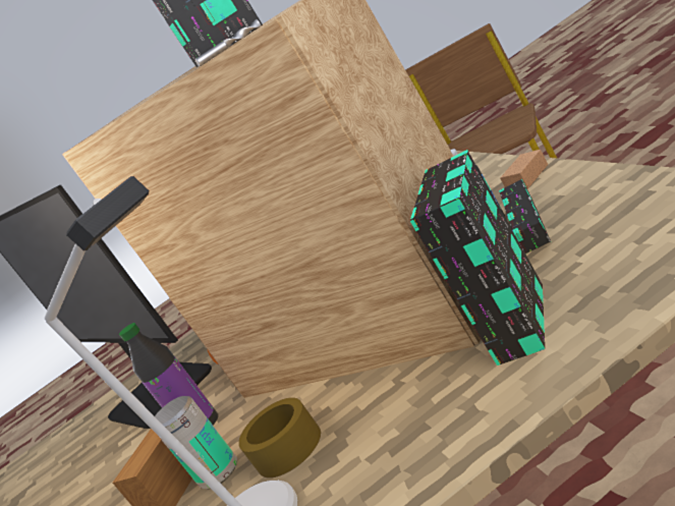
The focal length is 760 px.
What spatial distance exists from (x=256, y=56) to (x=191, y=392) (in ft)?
1.894

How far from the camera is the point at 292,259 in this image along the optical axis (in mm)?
1044

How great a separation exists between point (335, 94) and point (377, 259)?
0.222 m

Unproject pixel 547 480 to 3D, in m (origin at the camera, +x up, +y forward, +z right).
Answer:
(-0.603, 2.031, 0.557)

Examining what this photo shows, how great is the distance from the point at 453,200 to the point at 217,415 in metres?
0.614

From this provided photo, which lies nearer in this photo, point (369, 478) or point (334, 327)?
point (369, 478)

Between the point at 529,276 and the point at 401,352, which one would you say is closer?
the point at 529,276

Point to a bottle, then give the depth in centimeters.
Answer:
(163, 372), 119.0 centimeters

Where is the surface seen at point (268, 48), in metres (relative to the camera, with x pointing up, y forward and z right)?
(0.237, 0.877, -0.080)

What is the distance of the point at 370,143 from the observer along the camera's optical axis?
92.7cm

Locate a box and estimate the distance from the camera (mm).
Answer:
(481, 258), 870 mm

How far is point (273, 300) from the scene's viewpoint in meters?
1.104

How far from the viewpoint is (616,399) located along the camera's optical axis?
2.148 metres

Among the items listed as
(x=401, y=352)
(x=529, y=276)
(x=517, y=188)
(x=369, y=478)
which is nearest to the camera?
(x=369, y=478)

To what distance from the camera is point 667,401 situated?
2035 millimetres

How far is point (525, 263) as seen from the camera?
39.49 inches

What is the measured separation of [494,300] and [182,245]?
1.552 feet

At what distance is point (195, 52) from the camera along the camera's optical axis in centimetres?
98.7

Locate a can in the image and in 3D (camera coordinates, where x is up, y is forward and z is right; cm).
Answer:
[198, 439], at (-25.4, 103.5, -19.0)

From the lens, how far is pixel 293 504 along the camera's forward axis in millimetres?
900
